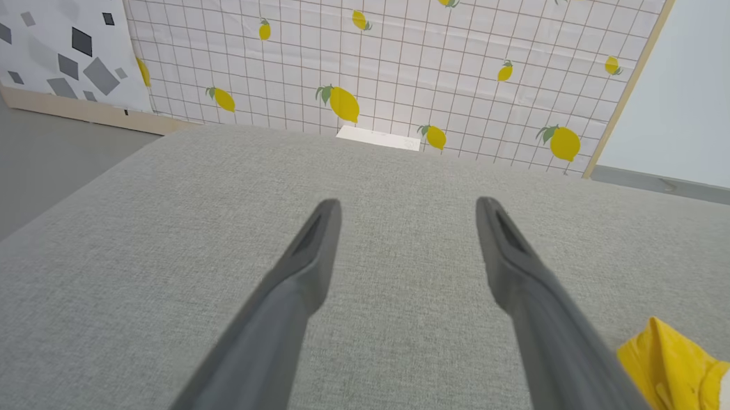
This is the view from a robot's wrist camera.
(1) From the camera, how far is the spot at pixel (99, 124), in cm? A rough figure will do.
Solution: 113 cm.
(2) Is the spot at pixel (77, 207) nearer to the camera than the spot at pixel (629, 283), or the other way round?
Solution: The spot at pixel (629, 283).
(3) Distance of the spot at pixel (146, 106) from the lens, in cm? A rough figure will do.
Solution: 102 cm.
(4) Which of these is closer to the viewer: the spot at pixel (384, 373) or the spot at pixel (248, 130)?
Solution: The spot at pixel (384, 373).
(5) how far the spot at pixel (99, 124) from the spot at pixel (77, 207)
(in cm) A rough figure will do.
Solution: 108 cm.
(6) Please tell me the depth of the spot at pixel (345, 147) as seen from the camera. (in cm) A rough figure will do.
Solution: 40 cm.
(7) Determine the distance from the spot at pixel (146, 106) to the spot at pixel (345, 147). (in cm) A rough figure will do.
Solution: 90 cm.
